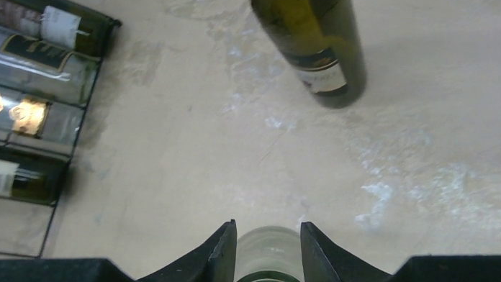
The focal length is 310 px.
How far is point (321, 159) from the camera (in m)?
0.388
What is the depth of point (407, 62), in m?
0.374
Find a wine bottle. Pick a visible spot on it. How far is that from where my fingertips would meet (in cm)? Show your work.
Where the fingertips would meet: at (268, 225), depth ~ 14.6 cm
Wine bottle: at (6, 173), depth ~ 45.4 cm
Ahead = object depth - fingertip depth = 45.4 - 14.6 = 30.8 cm
Right of the fingertips ~ -39.1 cm
Down from the fingertips ~ 0.0 cm
Total distance = sqrt(ahead**2 + right**2 + down**2) = sqrt(30.8**2 + (-39.1)**2 + 0.0**2) = 49.8 cm
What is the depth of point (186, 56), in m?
0.498
